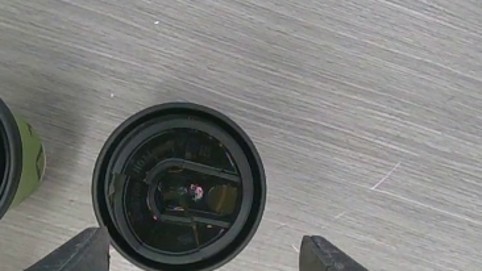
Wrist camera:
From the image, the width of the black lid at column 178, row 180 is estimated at 8.7 centimeters.
